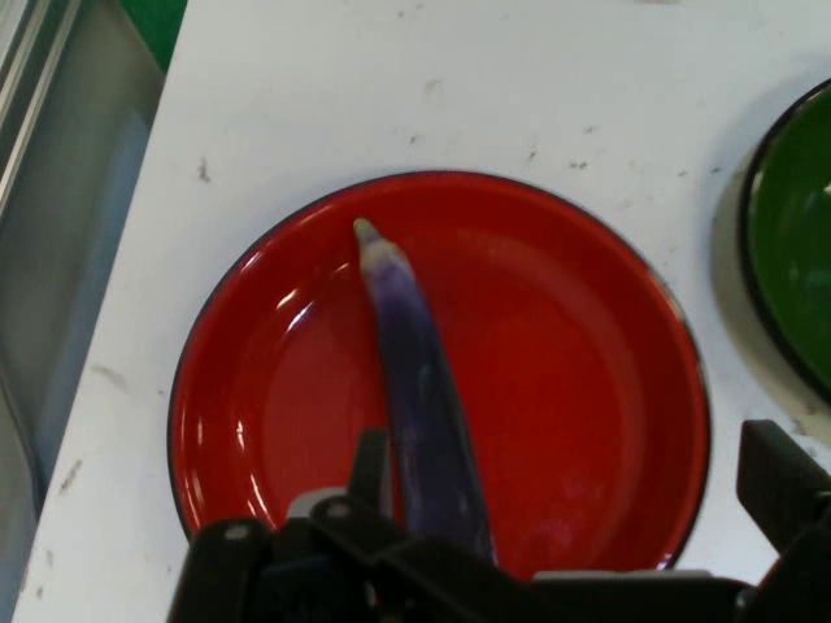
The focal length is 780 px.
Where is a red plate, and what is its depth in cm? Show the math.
Pixel: (573, 356)
Endpoints: (191, 333), (707, 404)
Size in pixels = √((707 − 191)² + (404 − 333)²) = 521 px
Actual size ≈ 23.8 cm
Depth = focal length × actual size / size in pixels = 780 × 23.8 / 521 = 35.6 cm
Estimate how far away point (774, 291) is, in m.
0.364
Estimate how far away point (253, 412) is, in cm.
38.9
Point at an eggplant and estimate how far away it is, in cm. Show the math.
Pixel: (443, 493)
Endpoints: (387, 397), (453, 385)
Size in pixels = √((453 − 387)² + (397 − 385)²) = 67 px
Actual size ≈ 3.1 cm
Depth = focal length × actual size / size in pixels = 780 × 3.1 / 67 = 36.1 cm
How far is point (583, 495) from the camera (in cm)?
35.9
